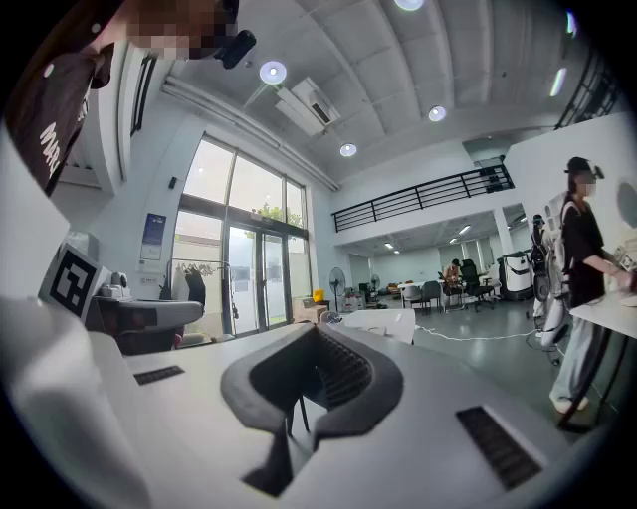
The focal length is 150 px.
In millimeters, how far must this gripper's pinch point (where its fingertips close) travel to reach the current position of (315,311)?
2974

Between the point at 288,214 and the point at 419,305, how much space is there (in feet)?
14.225

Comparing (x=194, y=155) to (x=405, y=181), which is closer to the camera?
(x=194, y=155)

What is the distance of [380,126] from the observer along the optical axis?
11.551 feet

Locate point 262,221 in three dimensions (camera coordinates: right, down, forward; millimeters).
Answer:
(-1233, -634, 3010)

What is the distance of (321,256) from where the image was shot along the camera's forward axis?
166.02 inches

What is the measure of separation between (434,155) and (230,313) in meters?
6.171

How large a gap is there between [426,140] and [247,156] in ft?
16.238

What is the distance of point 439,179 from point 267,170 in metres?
4.545

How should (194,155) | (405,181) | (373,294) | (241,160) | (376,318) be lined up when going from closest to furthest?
(376,318) → (194,155) → (241,160) → (405,181) → (373,294)

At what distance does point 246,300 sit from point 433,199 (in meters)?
4.967

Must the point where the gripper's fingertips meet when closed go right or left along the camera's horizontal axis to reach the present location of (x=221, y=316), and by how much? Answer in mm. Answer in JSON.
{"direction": "left", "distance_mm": 1601}

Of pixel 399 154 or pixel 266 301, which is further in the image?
pixel 399 154

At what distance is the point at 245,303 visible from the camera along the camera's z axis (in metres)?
2.445

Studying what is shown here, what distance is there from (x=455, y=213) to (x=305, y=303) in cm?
415.6

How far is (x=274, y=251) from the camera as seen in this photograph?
3.228 m

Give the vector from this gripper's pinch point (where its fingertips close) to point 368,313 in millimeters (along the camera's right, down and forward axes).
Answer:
(476, 556, 1240)

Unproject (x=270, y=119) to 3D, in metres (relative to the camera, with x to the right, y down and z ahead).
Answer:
(-1.347, -3.531, 3.121)

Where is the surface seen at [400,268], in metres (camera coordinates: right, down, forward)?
(3.593, 0.804, 6.188)

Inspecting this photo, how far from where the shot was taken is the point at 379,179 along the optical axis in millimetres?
4241

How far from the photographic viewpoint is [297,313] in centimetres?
307.4

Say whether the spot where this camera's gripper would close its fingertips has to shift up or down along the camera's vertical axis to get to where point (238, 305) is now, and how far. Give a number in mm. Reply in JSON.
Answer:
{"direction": "down", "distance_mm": 907}

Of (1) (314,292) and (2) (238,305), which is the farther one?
(1) (314,292)

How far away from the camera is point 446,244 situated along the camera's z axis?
534.7 cm

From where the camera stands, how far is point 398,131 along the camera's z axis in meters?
3.671

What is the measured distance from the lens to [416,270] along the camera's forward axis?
5829 mm

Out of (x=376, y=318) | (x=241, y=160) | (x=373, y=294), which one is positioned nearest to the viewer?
(x=376, y=318)
